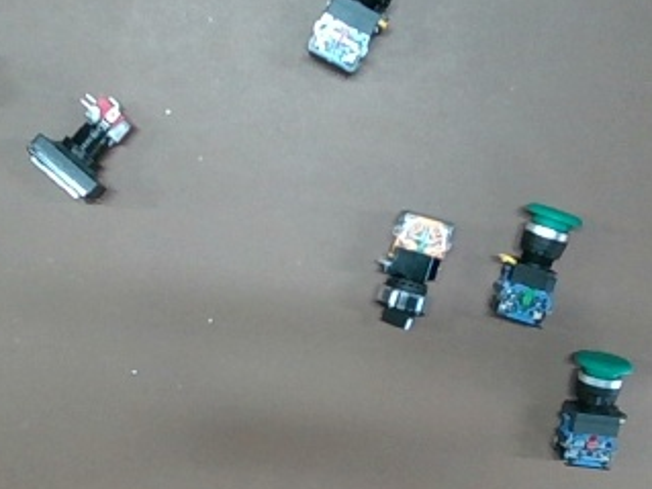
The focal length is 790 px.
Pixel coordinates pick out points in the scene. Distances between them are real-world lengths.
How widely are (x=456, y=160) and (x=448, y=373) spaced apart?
0.487 ft

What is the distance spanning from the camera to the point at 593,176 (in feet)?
1.810

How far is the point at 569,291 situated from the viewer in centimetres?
55.9

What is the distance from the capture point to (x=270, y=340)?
559 mm

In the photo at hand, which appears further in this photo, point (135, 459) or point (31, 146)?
point (135, 459)

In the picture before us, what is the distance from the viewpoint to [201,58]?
54.1 cm

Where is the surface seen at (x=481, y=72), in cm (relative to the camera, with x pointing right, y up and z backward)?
(10.2, 11.2, -54.5)

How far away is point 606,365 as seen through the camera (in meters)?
0.538

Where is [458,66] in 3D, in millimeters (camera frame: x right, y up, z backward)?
(87, 116, -544)

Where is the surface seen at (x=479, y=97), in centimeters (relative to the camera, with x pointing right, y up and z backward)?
(10.1, 9.6, -54.6)

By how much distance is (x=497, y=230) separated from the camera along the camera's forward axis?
0.554 metres

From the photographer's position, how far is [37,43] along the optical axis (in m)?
0.538

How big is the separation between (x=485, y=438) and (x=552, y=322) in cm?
9.6

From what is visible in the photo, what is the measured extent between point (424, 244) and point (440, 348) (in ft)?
0.269

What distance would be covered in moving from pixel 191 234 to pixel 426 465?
0.238m

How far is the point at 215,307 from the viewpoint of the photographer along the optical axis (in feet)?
1.827

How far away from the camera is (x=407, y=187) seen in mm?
551

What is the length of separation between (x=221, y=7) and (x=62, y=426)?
31.5 cm

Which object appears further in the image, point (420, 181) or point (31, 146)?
point (420, 181)

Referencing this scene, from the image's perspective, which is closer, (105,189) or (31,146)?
(31,146)

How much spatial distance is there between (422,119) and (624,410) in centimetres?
25.2
